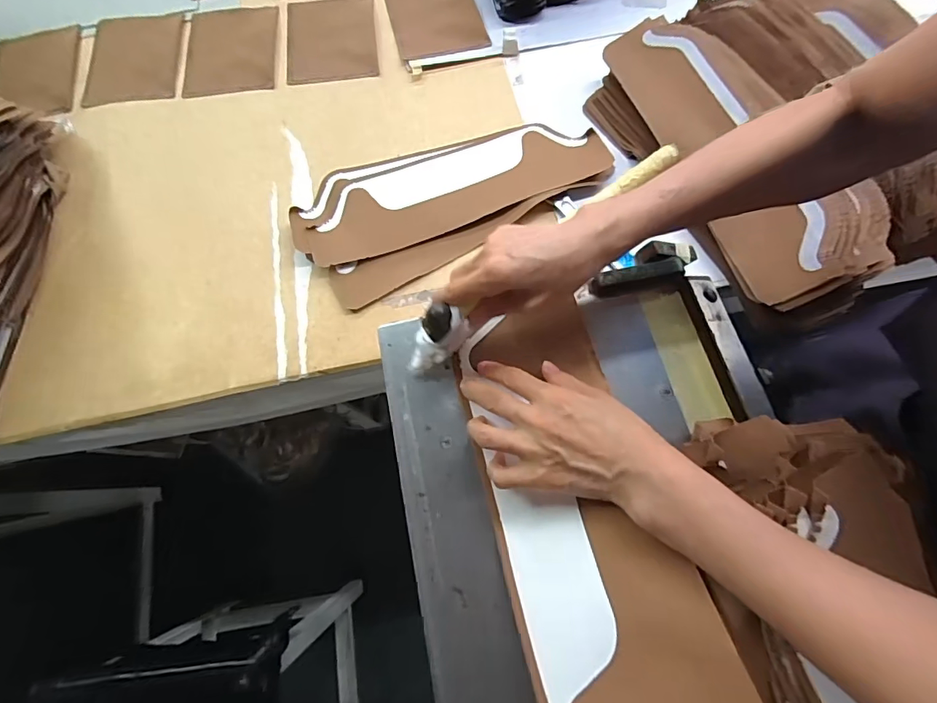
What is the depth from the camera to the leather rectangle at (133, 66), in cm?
75.9
